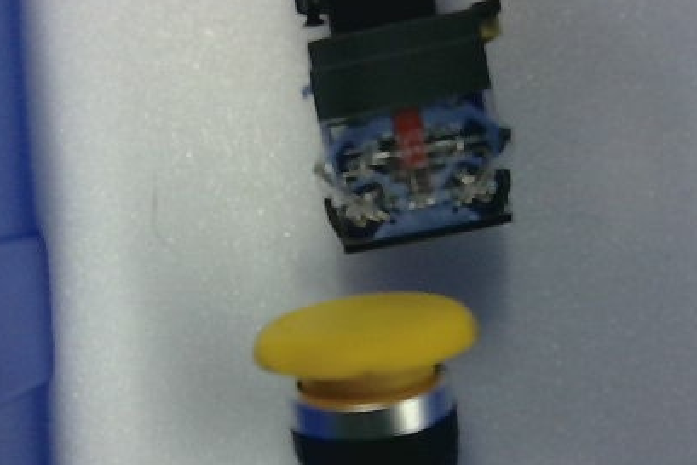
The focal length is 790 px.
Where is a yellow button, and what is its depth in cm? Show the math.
Position in the image: (379, 336)
Edge pixels: (258, 339), (474, 339)
Size in pixels = 474 - 258 = 216 px
True size ~ 3.9 cm
Distance = focal length * true size / size in pixels = 790 * 3.9 / 216 = 14.3 cm
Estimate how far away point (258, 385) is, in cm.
17.9
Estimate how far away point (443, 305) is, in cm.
15.0
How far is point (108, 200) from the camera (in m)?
0.18
